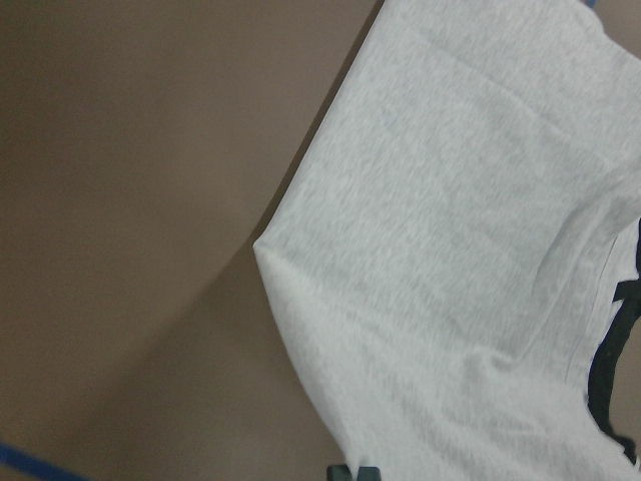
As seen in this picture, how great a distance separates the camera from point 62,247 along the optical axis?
0.934 ft

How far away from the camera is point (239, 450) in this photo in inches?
12.62

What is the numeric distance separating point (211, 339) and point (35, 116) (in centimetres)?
17.6

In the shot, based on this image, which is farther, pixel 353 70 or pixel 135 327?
pixel 353 70

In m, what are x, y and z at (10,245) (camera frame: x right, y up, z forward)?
(-0.184, -0.001, 0.274)

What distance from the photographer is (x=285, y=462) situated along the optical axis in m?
0.331

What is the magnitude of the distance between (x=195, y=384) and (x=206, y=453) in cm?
4.8

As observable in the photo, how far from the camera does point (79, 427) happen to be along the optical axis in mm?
288

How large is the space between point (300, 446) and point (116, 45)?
29.7 centimetres

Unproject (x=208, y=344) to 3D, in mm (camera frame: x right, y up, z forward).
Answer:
(-76, -68, 315)

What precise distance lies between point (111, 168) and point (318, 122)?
5.70 inches

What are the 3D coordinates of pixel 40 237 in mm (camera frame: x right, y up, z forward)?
(-169, 3, 280)

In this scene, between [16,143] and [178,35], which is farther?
[178,35]

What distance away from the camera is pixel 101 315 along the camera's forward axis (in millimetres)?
292

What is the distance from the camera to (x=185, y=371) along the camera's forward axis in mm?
309

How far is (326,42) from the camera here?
0.344m

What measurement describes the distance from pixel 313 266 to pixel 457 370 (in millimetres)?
128

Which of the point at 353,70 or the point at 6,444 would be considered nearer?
the point at 6,444

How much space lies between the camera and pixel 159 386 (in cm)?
30.4

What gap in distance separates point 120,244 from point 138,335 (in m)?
0.060

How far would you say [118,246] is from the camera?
0.970ft
